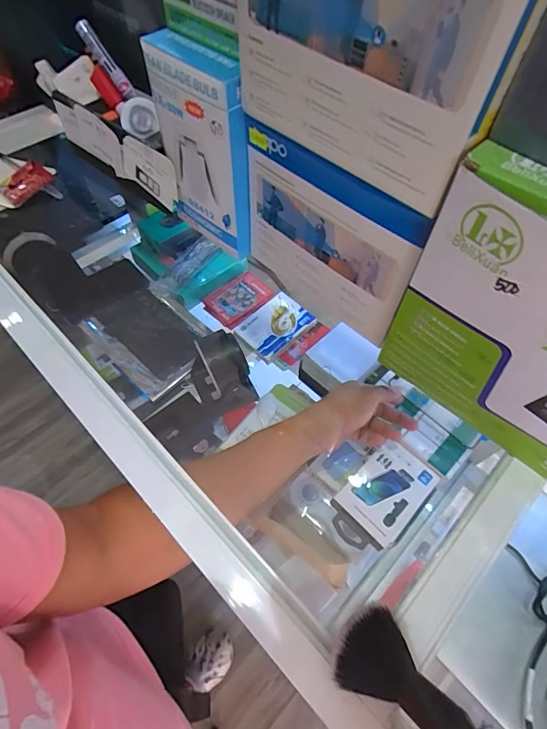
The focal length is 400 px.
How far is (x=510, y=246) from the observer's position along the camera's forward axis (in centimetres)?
21.7

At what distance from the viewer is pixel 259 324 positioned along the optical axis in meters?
0.69

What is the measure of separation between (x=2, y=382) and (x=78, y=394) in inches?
55.27

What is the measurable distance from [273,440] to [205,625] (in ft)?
3.08

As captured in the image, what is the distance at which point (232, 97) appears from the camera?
1.019 feet

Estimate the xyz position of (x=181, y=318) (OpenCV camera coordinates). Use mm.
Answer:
(-167, -83, 719)

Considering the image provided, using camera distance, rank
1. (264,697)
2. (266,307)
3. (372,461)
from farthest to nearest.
(264,697), (266,307), (372,461)

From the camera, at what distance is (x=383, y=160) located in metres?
0.26

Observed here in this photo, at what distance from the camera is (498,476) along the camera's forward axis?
329mm

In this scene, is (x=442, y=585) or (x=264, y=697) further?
(x=264, y=697)

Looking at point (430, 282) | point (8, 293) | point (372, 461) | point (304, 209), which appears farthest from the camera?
point (372, 461)

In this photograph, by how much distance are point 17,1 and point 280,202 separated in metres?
0.45

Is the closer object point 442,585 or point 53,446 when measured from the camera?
point 442,585

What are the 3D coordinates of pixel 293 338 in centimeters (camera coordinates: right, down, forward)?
(3.5, -4.5, 68.7)

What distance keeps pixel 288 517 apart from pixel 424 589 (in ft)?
1.35

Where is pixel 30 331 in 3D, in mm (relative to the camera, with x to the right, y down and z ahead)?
(-236, -32, 384)

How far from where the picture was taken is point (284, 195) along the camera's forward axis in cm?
35.4

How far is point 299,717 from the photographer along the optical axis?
1042 millimetres

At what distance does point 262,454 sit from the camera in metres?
0.42

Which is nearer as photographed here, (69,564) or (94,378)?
(69,564)

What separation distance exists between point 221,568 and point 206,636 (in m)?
1.00

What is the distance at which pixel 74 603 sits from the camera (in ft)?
1.02

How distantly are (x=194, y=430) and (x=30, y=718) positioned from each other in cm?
39.4
